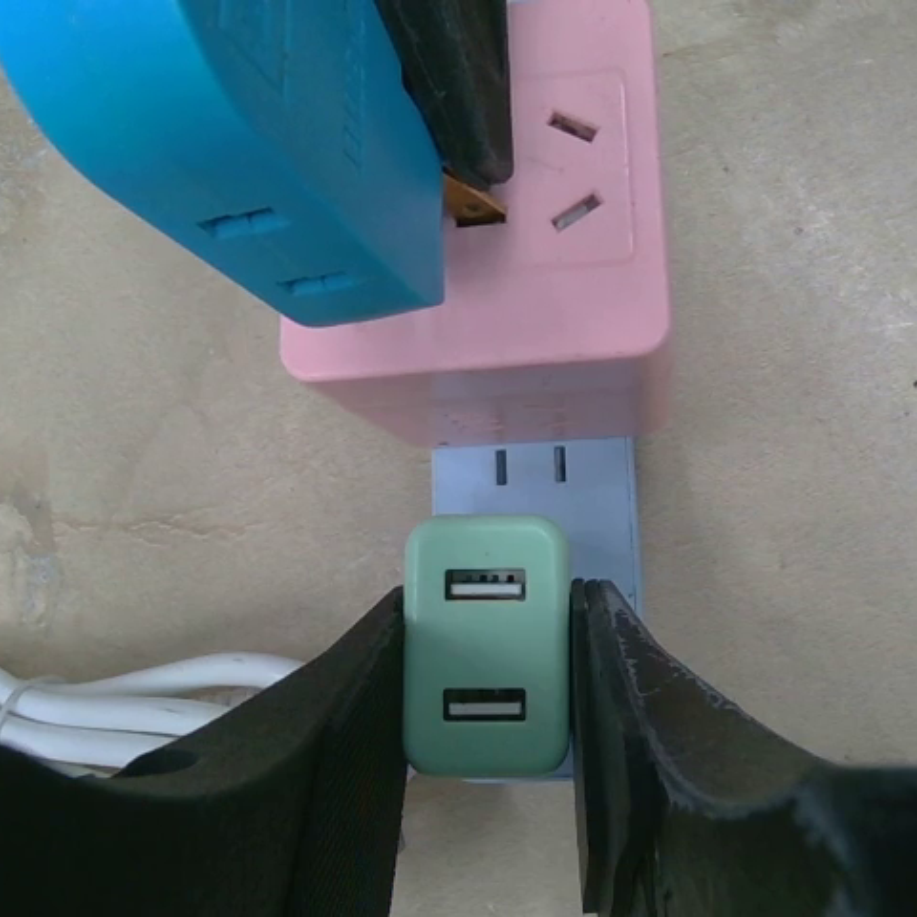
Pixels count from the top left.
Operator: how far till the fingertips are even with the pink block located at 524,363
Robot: ~0.9 cm.
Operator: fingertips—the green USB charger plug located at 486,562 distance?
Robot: ~2.3 cm.
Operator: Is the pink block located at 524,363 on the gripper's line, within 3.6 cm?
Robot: Nope.
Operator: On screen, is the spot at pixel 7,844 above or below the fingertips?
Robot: Below.
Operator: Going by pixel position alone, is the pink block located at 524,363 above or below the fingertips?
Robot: Above.
